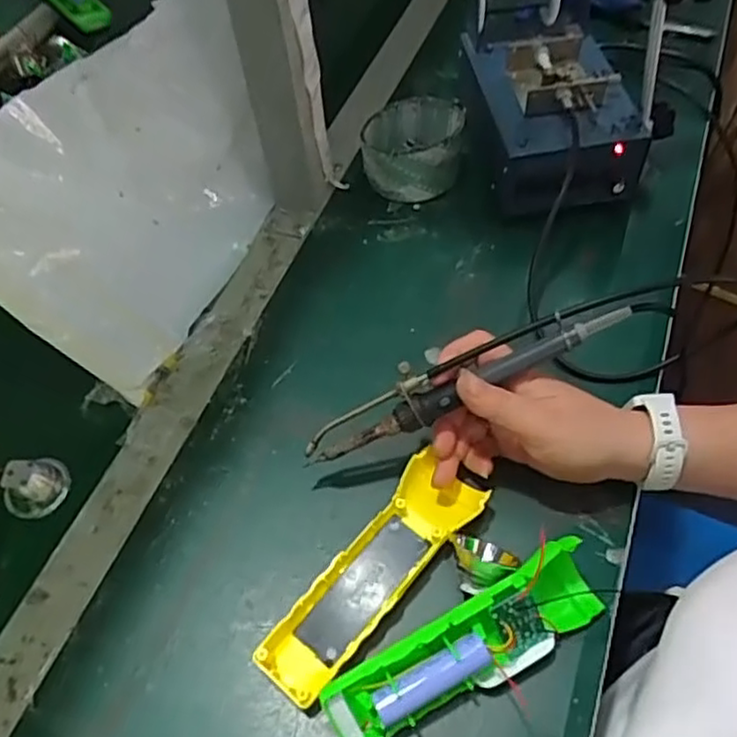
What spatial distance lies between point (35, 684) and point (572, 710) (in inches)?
11.97

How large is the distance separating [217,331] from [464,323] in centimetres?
19.1

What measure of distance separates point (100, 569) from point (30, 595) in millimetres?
44

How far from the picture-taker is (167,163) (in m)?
0.555

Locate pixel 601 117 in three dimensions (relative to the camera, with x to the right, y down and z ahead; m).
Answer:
(0.179, -0.192, 0.531)

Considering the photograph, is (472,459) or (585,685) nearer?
(585,685)

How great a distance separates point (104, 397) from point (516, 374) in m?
0.293

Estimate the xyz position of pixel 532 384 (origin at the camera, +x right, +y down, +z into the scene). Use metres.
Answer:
(0.097, 0.010, 0.408)

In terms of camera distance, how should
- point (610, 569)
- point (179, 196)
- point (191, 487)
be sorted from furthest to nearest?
point (179, 196) > point (191, 487) > point (610, 569)

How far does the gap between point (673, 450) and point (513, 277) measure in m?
0.196

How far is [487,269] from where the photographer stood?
55.3 cm

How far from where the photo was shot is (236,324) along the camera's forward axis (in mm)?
540

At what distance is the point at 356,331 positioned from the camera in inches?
20.79

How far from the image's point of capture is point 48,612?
0.425m

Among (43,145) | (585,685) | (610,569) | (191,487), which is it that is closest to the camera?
(585,685)

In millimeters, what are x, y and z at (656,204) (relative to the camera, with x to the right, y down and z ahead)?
(239, -137, 575)

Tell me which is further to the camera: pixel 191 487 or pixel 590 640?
pixel 191 487

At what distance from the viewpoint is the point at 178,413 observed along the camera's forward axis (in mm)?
499

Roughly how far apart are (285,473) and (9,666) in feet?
0.644

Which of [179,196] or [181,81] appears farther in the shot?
[179,196]

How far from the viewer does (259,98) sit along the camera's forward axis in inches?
20.82

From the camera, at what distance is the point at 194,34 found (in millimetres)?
491

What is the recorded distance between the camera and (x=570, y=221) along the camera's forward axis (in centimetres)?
57.5
